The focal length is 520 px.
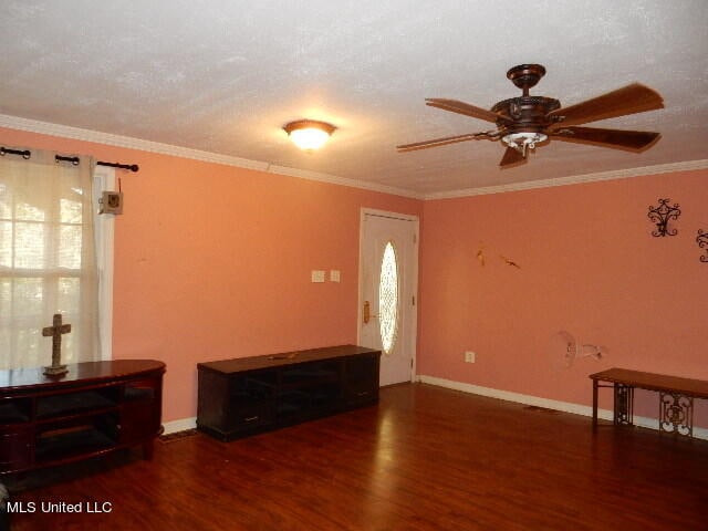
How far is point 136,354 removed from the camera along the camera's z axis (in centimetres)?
401

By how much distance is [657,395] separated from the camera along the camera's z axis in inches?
179

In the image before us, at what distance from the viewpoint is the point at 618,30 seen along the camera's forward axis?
205 cm

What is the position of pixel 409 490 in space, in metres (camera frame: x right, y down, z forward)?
(0.34, 1.37, 3.17)

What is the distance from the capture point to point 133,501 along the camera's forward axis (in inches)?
117

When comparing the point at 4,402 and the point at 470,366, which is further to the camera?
the point at 470,366

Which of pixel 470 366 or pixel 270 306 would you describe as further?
pixel 470 366

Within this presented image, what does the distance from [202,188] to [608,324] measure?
3.88 meters

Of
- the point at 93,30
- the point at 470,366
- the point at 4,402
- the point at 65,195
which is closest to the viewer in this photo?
the point at 93,30

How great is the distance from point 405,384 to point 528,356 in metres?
1.49

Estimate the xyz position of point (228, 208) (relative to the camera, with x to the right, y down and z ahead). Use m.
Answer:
(-1.10, -0.50, 4.54)

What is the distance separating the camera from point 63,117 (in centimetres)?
341

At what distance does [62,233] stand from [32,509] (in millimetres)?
1757

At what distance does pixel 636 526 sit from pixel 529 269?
2963 mm

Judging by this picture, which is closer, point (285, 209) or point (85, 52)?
point (85, 52)

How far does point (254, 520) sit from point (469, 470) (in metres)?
1.50

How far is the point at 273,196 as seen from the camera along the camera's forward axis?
4883 mm

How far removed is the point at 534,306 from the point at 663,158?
72.1 inches

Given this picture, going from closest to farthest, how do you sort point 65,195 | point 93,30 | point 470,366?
point 93,30
point 65,195
point 470,366

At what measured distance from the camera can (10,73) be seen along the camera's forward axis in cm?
263

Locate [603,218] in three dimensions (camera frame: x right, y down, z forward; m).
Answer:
(2.35, -0.44, 4.89)

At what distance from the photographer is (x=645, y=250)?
183 inches

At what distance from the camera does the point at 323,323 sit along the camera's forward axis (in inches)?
211
